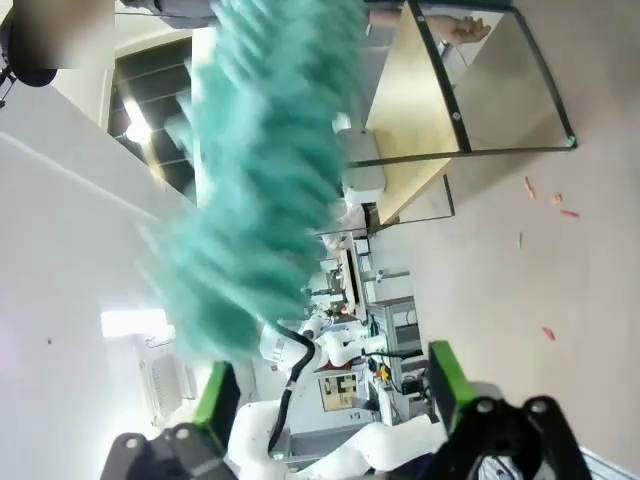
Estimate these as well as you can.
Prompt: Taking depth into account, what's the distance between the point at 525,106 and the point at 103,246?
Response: about 2.76m

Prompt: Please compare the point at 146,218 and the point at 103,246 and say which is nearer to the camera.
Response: the point at 103,246

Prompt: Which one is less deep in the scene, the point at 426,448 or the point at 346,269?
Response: the point at 426,448

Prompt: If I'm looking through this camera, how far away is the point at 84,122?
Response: about 2.15m

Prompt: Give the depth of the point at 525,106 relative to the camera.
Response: about 0.41m

